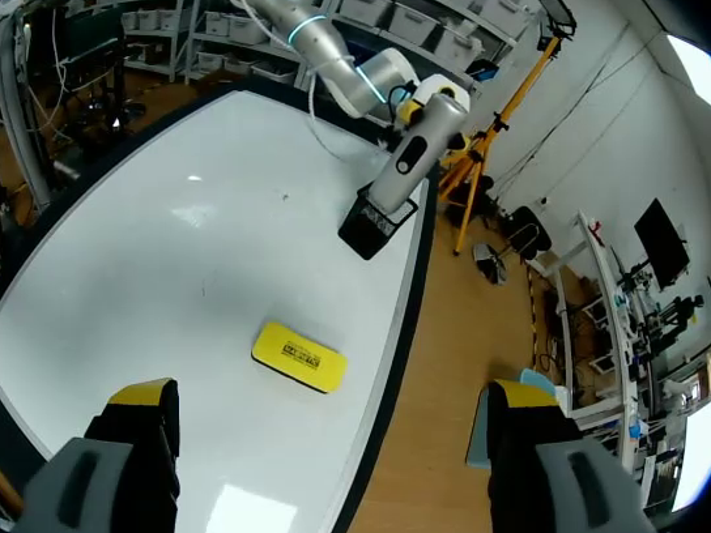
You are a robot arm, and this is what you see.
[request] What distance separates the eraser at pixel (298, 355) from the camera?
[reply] 0.307 m
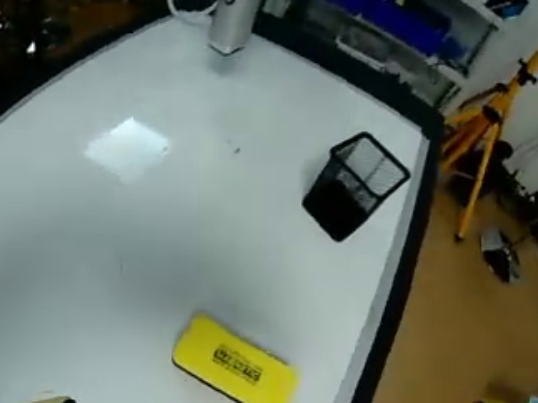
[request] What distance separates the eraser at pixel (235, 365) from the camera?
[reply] 0.297 m
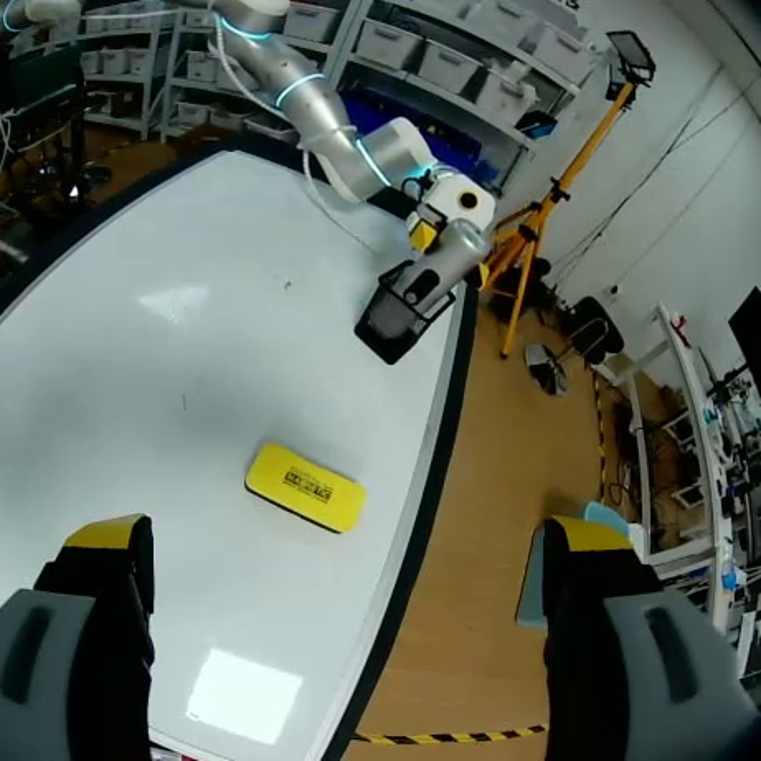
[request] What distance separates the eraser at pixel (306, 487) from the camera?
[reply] 0.306 m
